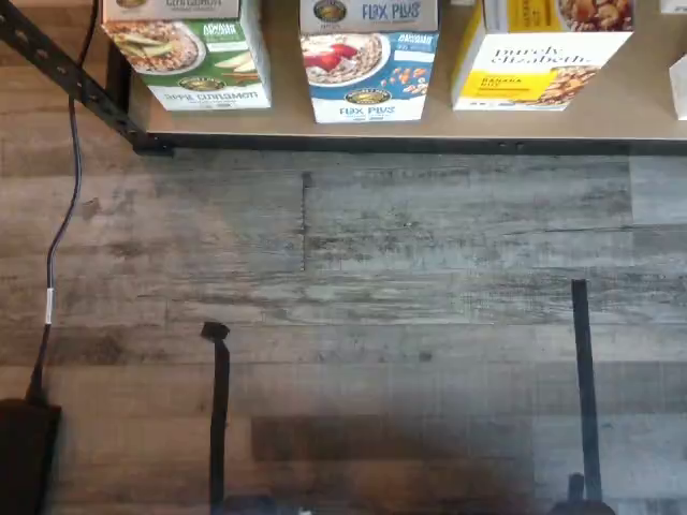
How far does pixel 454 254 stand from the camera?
2.753 feet

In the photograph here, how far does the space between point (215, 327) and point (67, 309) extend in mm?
195

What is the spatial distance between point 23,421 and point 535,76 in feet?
2.398

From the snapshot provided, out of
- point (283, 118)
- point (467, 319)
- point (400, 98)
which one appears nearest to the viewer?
point (400, 98)

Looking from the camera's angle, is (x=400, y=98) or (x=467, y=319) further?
(x=467, y=319)

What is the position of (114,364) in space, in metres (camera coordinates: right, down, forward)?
(-0.307, 0.122, 0.839)

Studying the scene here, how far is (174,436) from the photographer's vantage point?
825 millimetres

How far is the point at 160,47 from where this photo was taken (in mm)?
618

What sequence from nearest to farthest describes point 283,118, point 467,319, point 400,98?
point 400,98 < point 283,118 < point 467,319

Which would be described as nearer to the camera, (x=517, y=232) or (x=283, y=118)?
(x=283, y=118)

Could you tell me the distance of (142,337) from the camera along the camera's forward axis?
0.841m

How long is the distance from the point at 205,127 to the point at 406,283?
31.6 cm

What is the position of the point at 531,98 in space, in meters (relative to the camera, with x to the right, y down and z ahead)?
(0.201, -0.192, 0.729)

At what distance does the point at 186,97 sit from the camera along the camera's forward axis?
2.396 feet

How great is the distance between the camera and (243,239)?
2.781ft

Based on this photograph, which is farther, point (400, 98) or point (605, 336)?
point (605, 336)

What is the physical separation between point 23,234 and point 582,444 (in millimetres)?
768

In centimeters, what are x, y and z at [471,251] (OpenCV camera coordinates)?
(15.5, -2.3, 83.9)

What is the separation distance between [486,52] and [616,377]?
44.7 centimetres

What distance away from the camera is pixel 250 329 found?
837 millimetres

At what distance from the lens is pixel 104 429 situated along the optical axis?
82.9cm

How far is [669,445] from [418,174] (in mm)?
461

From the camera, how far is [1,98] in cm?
88.2
